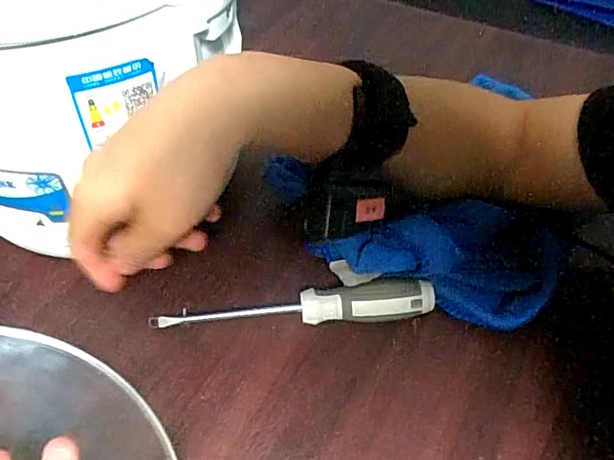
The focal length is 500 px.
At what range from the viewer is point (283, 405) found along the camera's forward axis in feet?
0.98

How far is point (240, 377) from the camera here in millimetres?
313

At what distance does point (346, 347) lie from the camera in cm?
32.6

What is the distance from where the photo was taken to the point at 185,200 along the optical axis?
227 millimetres

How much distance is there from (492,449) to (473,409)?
25 millimetres

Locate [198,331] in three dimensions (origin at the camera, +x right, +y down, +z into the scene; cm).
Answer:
(-7.4, 6.9, 33.5)

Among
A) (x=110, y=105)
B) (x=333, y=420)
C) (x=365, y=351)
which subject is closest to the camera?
(x=110, y=105)

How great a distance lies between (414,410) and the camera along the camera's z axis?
302 mm

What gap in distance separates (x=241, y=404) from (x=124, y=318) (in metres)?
0.10

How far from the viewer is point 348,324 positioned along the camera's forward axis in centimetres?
33.2

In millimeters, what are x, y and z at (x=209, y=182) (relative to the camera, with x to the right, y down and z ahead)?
(-44, -22, 226)

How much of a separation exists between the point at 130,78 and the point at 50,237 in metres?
0.13

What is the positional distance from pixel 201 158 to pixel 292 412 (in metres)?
0.17

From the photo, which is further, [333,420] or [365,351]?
[365,351]

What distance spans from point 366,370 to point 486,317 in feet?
0.28

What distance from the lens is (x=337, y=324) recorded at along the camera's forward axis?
0.33 metres

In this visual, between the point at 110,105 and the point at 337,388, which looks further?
the point at 337,388

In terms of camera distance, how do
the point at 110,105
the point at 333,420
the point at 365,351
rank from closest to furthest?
the point at 110,105
the point at 333,420
the point at 365,351

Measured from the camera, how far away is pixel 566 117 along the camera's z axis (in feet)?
1.09

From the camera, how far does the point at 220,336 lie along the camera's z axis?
13.11 inches

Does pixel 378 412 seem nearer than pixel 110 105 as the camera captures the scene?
No

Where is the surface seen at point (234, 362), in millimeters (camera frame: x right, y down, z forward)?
(-47, 86, 321)

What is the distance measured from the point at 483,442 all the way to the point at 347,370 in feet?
0.29
